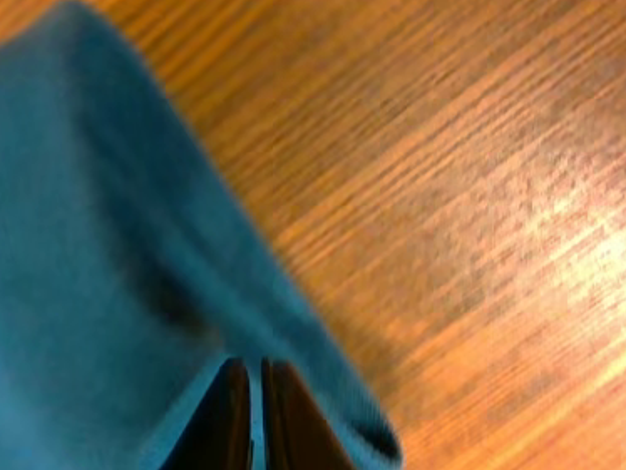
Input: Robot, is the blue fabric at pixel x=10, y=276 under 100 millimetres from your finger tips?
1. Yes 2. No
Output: 1. Yes
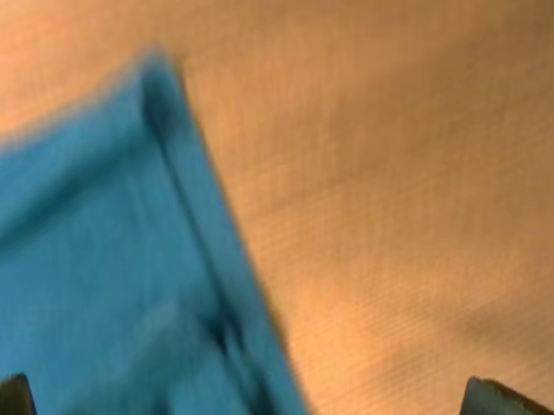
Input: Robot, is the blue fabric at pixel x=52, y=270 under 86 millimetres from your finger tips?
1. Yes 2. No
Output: 2. No
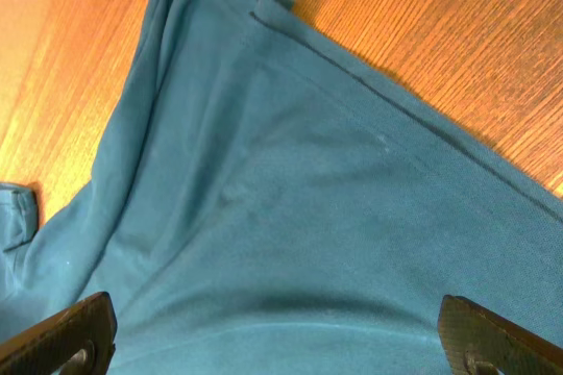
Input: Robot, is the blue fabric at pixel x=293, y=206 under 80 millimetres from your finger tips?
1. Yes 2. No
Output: 2. No
